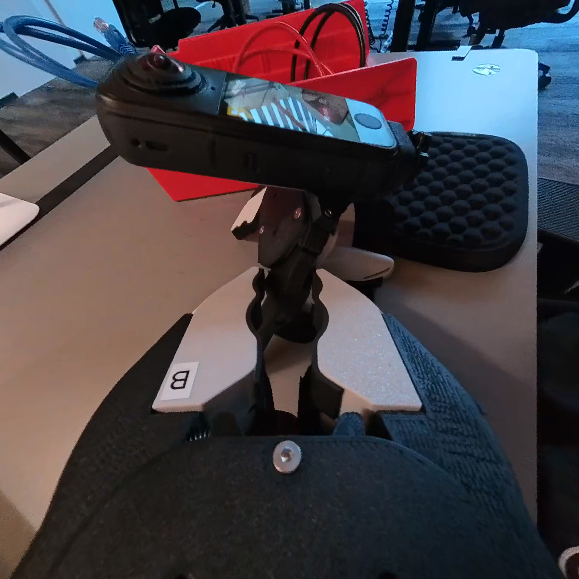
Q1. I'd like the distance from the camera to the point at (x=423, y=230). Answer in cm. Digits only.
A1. 20.9

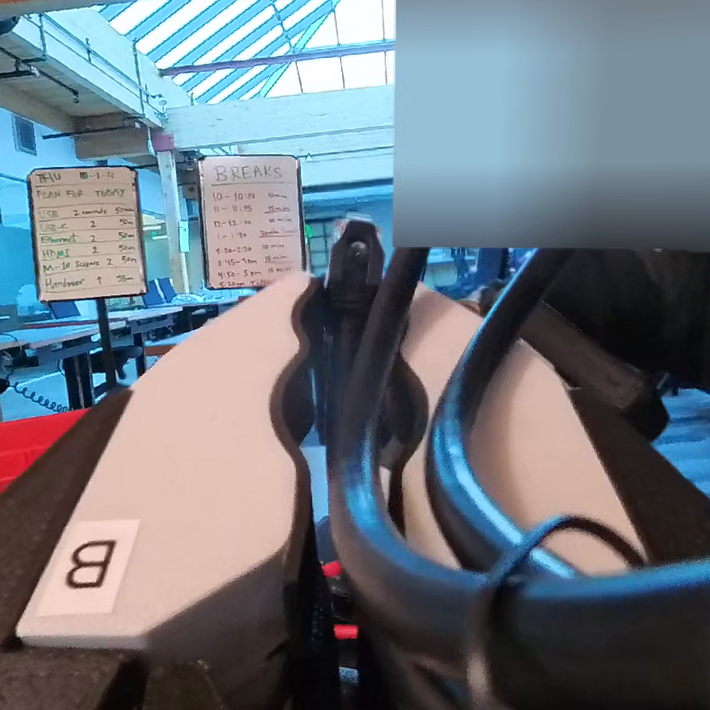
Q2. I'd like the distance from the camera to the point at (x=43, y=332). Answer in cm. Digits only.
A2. 376.5

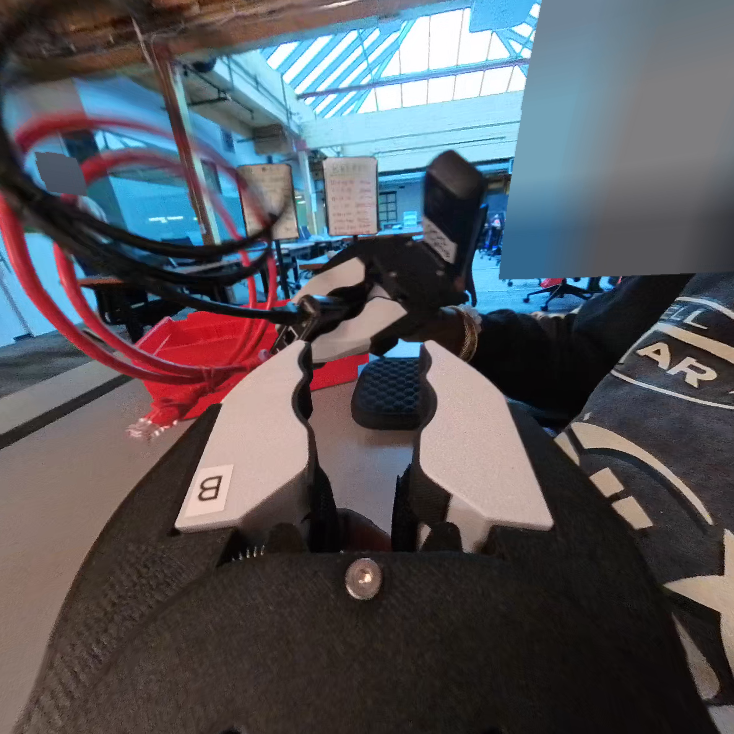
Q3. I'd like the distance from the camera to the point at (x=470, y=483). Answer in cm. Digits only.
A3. 6.8

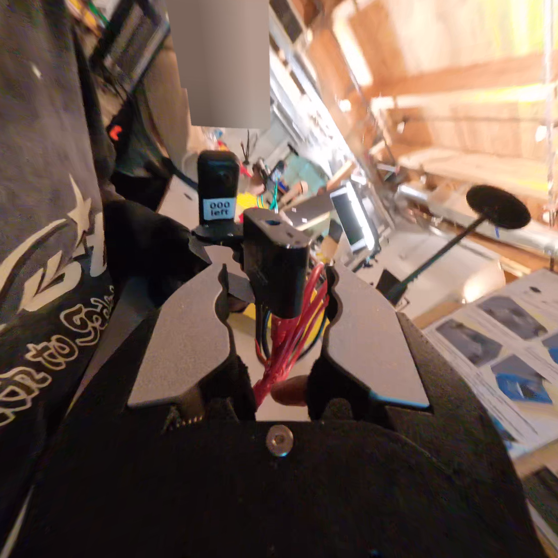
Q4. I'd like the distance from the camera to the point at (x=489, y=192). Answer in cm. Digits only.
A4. 151.1

